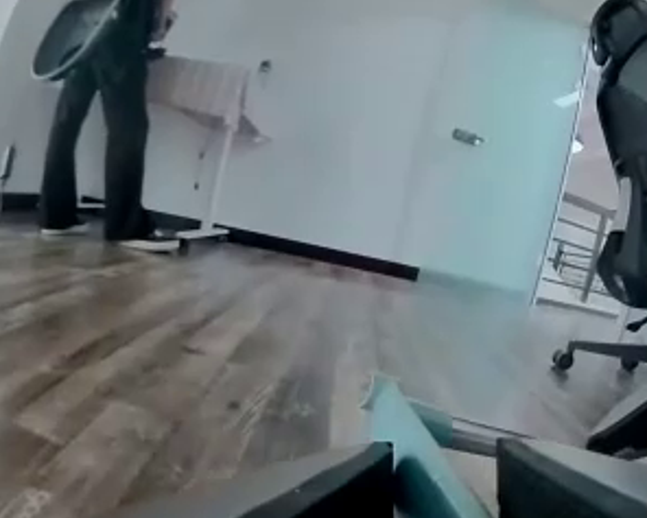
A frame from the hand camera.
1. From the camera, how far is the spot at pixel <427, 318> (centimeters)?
Looks like 123.6 centimeters.
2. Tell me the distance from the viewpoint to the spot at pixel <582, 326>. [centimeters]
153.3 centimeters or so.
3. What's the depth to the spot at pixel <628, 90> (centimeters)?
Close to 59.7 centimeters.
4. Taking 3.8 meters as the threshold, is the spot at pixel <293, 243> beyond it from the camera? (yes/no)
No.
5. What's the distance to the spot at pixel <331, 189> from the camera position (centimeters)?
About 218.5 centimeters.
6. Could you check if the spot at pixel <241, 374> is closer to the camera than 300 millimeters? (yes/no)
No.
